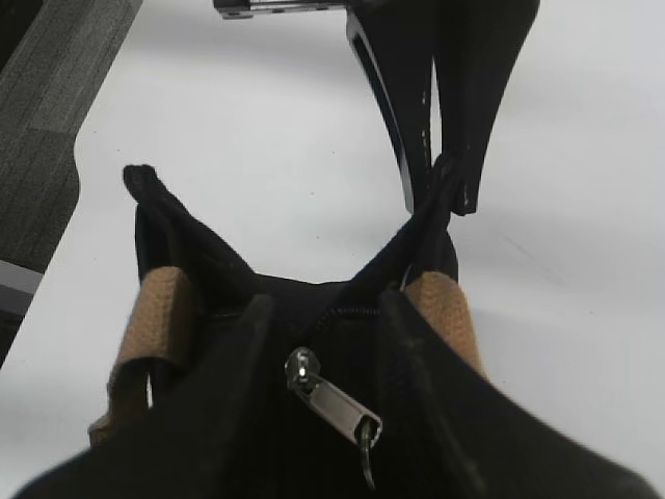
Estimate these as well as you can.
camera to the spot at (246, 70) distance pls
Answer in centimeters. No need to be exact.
Somewhere near 44 cm.
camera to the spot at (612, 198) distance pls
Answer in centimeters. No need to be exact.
39 cm, roughly.
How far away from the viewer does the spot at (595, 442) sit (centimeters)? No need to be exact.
Estimated at 31 cm.
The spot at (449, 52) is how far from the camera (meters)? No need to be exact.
Around 0.17 m.
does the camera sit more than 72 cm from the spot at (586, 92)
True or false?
false
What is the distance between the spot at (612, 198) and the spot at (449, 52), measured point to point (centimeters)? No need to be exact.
Best guess: 28 cm.
